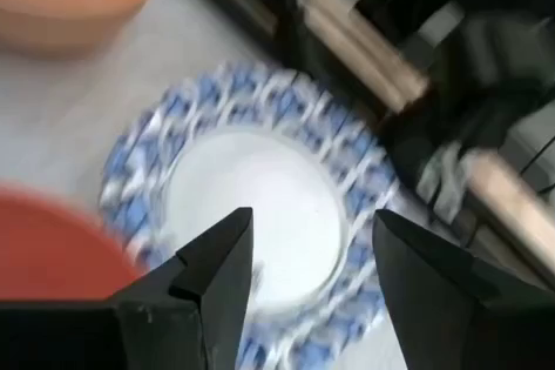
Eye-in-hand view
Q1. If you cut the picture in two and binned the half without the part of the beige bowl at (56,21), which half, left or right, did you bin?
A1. right

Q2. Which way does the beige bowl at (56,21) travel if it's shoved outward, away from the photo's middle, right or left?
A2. left

